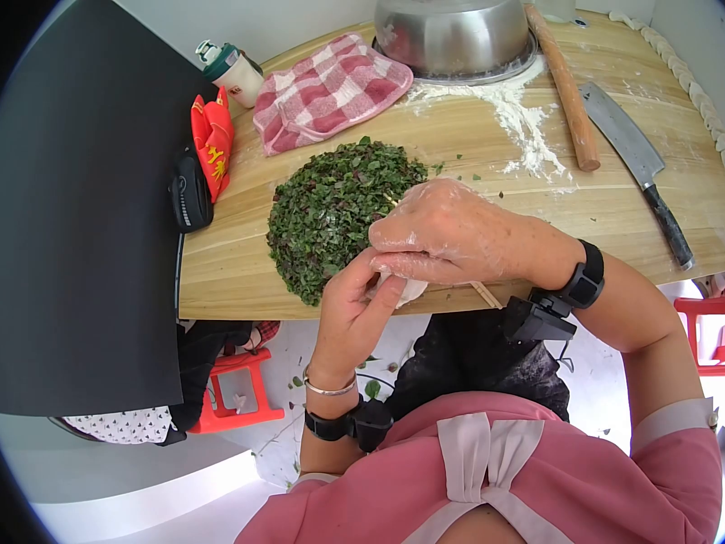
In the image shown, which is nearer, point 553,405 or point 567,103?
point 567,103

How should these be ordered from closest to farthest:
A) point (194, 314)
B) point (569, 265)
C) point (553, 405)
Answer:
1. point (569, 265)
2. point (553, 405)
3. point (194, 314)

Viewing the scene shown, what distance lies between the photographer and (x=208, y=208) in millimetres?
451

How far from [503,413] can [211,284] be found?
500 mm

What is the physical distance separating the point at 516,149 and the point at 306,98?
13.12 inches

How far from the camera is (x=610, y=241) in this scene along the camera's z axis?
21.8 cm

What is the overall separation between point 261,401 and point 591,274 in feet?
4.163

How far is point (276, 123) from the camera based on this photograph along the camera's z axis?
420mm

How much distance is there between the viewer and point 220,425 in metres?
0.839

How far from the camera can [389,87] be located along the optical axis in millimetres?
347

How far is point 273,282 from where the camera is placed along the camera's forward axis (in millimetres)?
380

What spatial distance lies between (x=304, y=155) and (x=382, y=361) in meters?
0.842

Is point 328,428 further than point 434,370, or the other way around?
point 434,370

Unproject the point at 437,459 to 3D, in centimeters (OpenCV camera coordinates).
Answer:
(6.6, 17.7, 21.3)

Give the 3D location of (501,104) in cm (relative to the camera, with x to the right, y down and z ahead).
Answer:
(18.2, -22.7, 29.3)

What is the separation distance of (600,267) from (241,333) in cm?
106.4

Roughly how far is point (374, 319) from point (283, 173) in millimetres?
297

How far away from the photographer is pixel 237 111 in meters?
0.504

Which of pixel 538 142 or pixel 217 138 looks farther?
pixel 217 138

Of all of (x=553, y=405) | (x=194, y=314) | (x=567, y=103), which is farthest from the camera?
(x=194, y=314)

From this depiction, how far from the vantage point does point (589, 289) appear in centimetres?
16.9

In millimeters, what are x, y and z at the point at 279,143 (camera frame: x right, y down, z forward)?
(-141, -209, 411)

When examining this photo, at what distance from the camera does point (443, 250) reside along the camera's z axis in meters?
0.177
